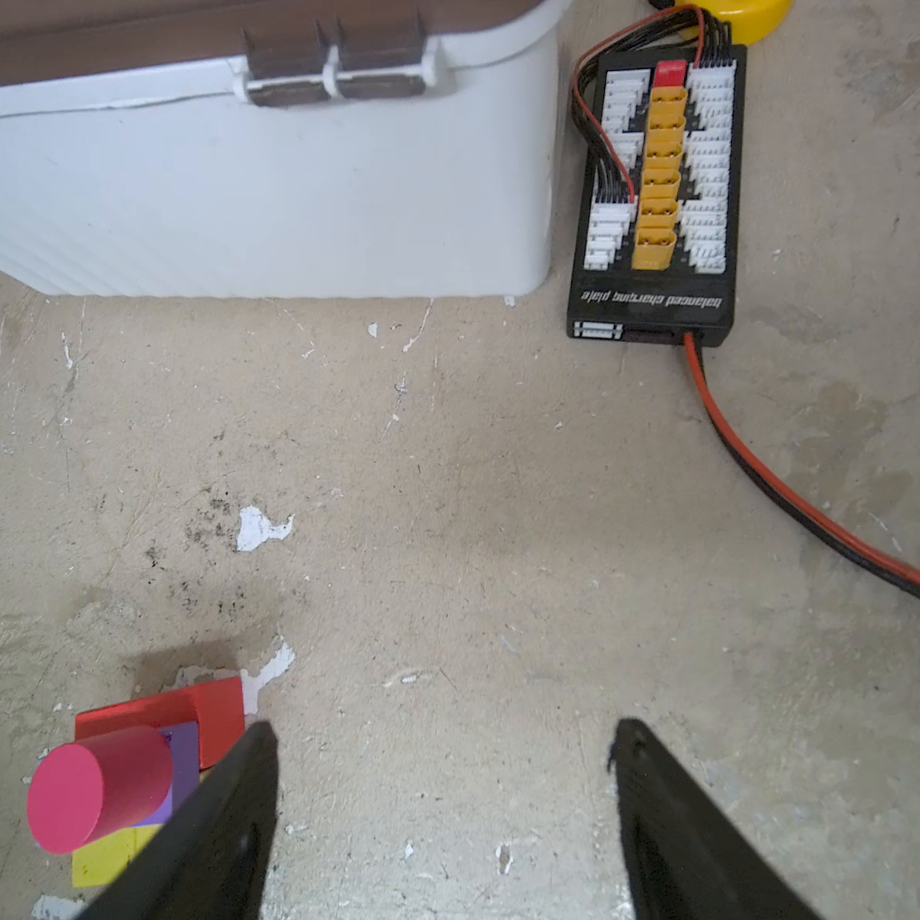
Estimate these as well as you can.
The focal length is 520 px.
Q1. Going to the pink cylinder located at (97, 784) and then back again, does the gripper move rightward first, in the camera's view?
A1. no

Q2. After a pan to centre the pink cylinder located at (97, 784) that stops halfway, on which side of centre does the pink cylinder located at (97, 784) remain, left or right?
A2. left

Q3. If this photo were printed across a two-page spread, which page would the white box located at (226, 200) be on, left or right?
A3. left

